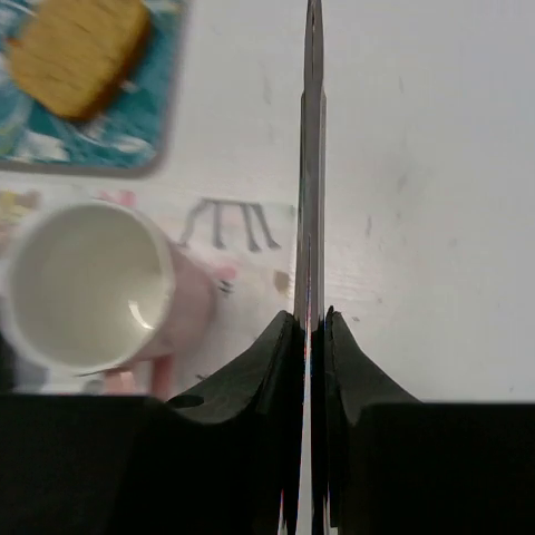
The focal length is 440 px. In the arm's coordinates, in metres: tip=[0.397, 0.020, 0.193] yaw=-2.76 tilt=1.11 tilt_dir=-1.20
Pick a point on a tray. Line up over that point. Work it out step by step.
Tray: at (12, 127)
Where the gripper would land: (317, 349)
Error right in the image ≈ -0.237 m
Error up in the image ≈ 0.165 m
Image right, in the arm's axes = (cos(yaw), sin(yaw)) = (cos(-2.76), sin(-2.76)) = (-0.928, -0.372)
Image up, in the arm's axes = (-sin(yaw), cos(yaw)) = (0.372, -0.928)
Move = error right × image right + error up × image up = -0.237 × (-0.928, -0.372) + 0.165 × (0.372, -0.928) = (0.281, -0.065) m
Goal = tip + move = (0.397, 0.020) + (0.281, -0.065) = (0.678, -0.045) m
Distance to move = √(0.281² + (-0.065)²) = 0.288 m
Already lined up (within 0.02 m)? 0.288 ≥ 0.02, so no
